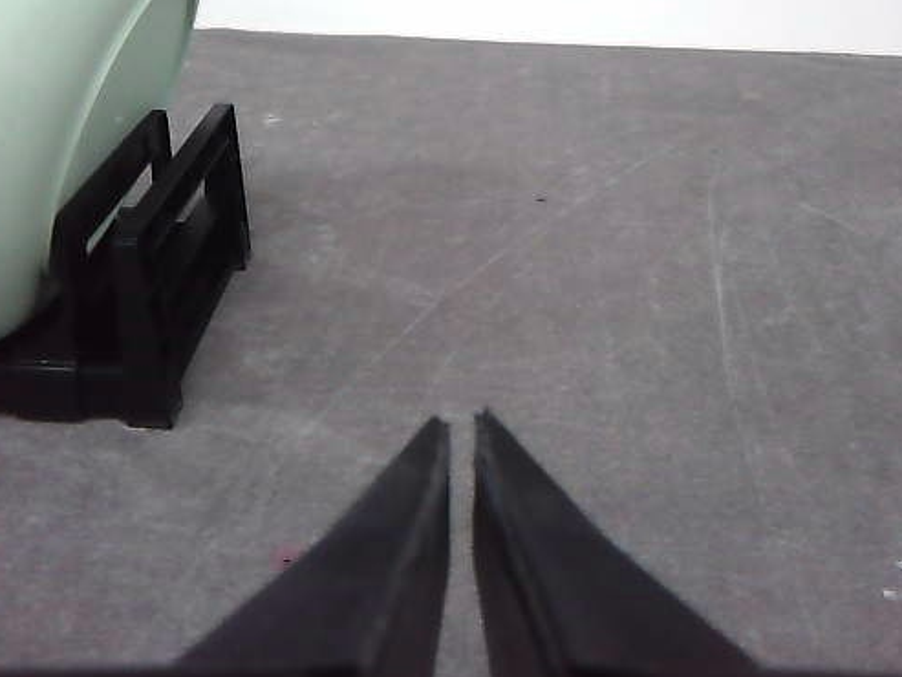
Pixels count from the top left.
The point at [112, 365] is 2 cm above the tabletop.
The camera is 21 cm above the tabletop.
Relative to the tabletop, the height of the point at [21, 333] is 3 cm.
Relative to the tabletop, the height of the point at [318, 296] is 0 cm.
